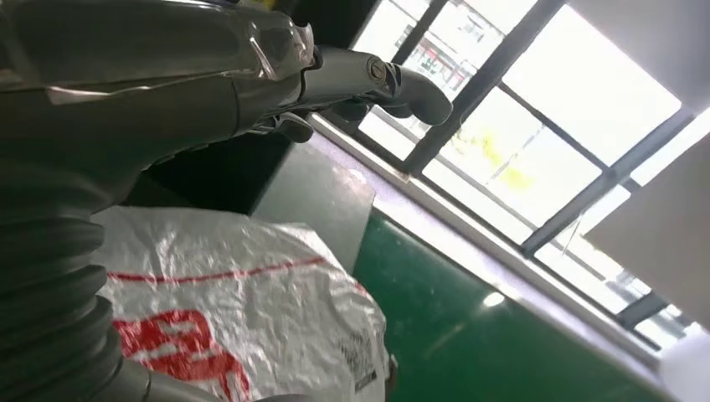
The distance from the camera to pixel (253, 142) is 13.4in.
